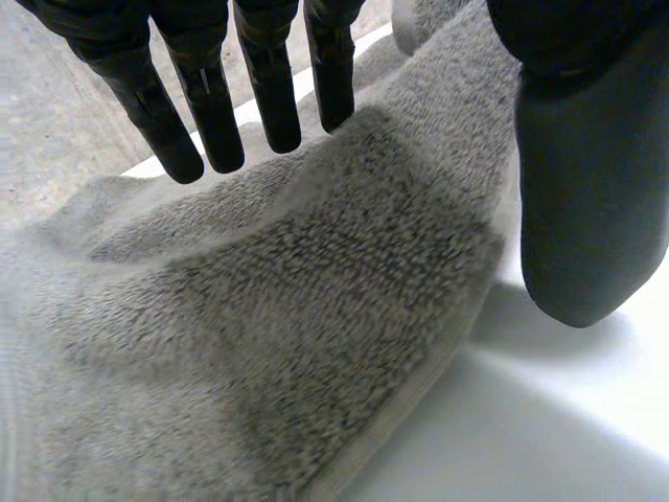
[request] Which sits further from the lens, the point at (46,37) or the point at (230,81)?
[reply] The point at (230,81)
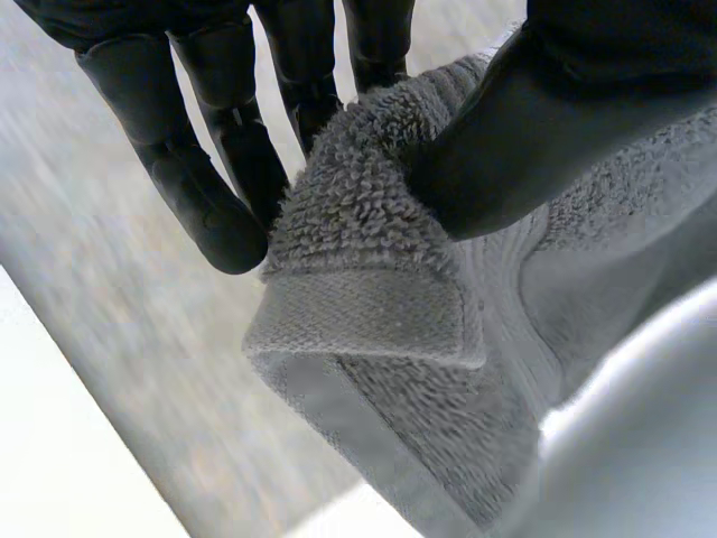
[request] Which sits further from the lens, the point at (47,84) or the point at (103,475)?
[reply] The point at (47,84)
